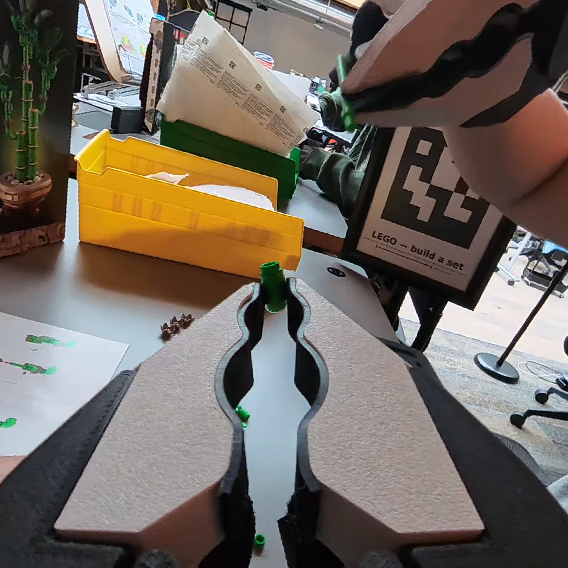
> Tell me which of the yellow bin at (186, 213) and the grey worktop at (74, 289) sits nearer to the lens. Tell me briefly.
The grey worktop.
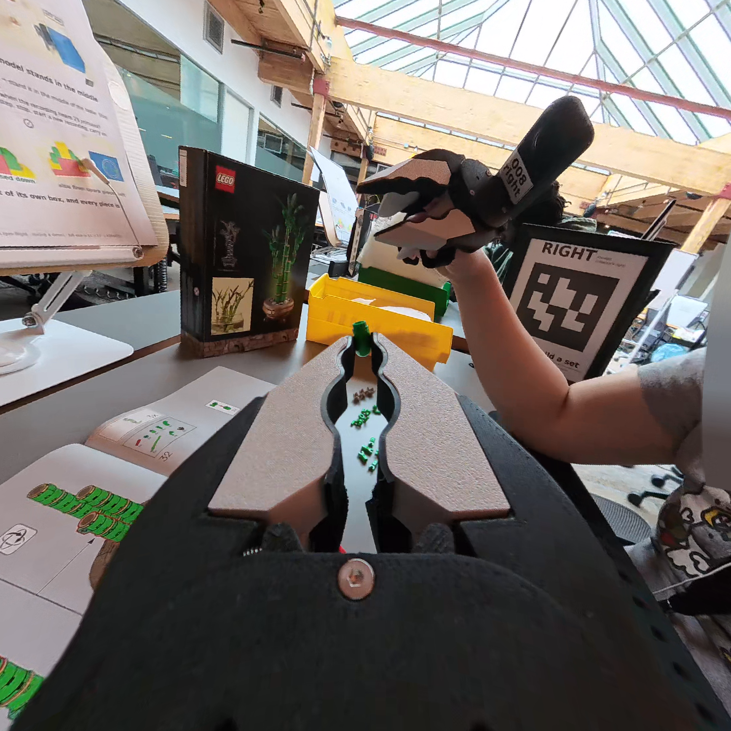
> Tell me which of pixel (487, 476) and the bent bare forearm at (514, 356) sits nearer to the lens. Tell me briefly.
Pixel (487, 476).
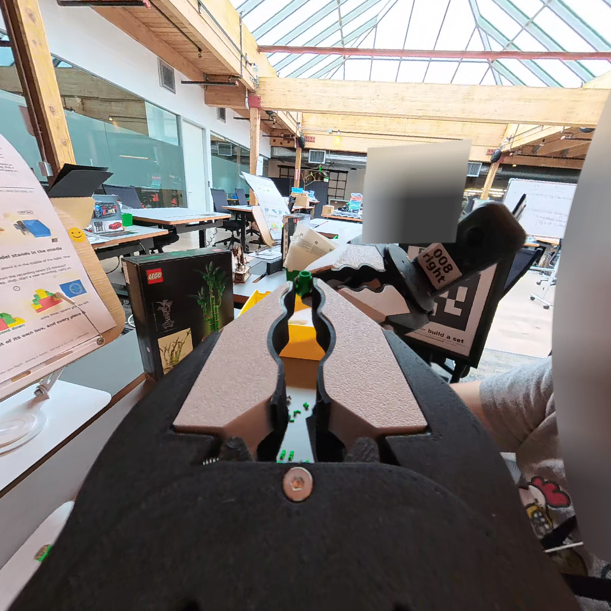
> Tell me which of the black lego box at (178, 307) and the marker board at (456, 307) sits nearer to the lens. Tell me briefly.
The black lego box.
